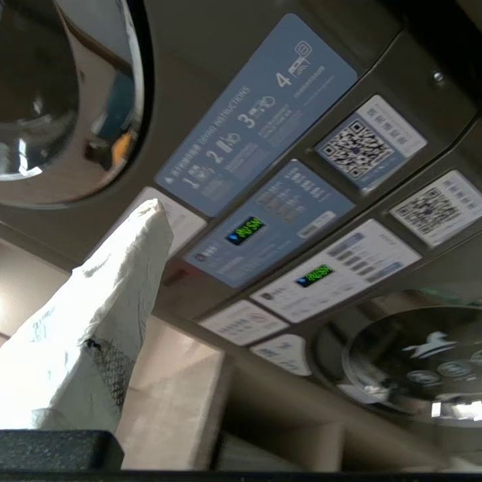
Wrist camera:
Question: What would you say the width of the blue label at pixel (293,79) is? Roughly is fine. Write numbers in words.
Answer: ninety-six millimetres

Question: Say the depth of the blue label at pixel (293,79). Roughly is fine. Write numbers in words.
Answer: four hundred fifty-six millimetres

